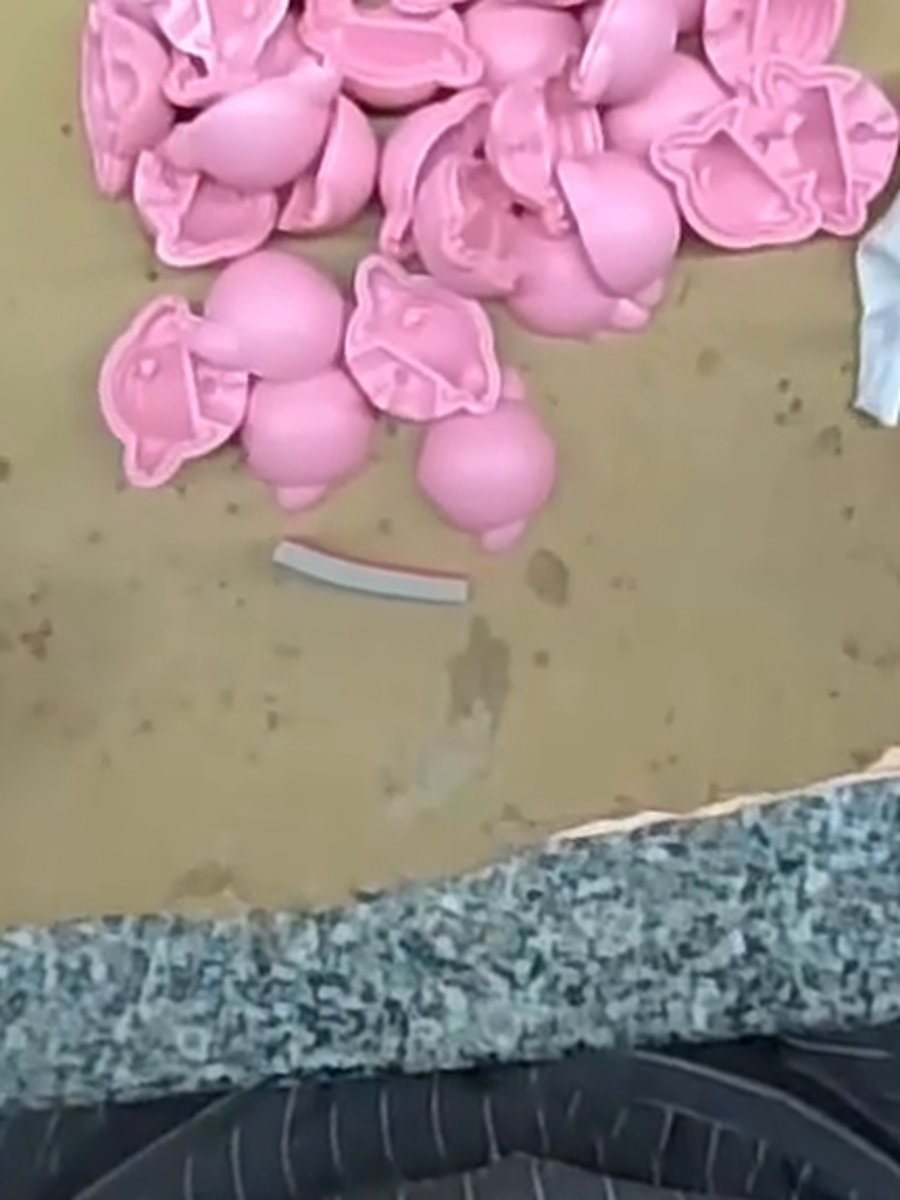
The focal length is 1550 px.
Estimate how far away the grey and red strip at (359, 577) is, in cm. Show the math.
Edges: (272, 555), (468, 598)
Real size ~ 4.2 cm
Apparent size = sqrt((468 - 272)**2 + (598 - 555)**2) = 201 px
Depth = focal length * real size / apparent size = 1550 * 4.2 / 201 = 32.4 cm
